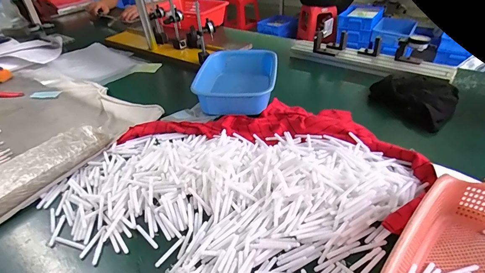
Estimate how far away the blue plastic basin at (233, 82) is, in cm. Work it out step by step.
Endpoints: (191, 82), (275, 82)
True size ≈ 23.6 cm
Size in the image = 275 - 191 = 84 px
Focal length ≈ 300 px
Distance from the camera = focal length × true size / size in the image = 300 × 23.6 / 84 = 84.3 cm
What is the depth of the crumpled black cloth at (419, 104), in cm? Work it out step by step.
Endpoints: (374, 83), (447, 121)
True size ≈ 20.6 cm
Size in the image = √((447 - 374)² + (121 - 83)²) = 82 px
Distance from the camera = focal length × true size / size in the image = 300 × 20.6 / 82 = 75.4 cm
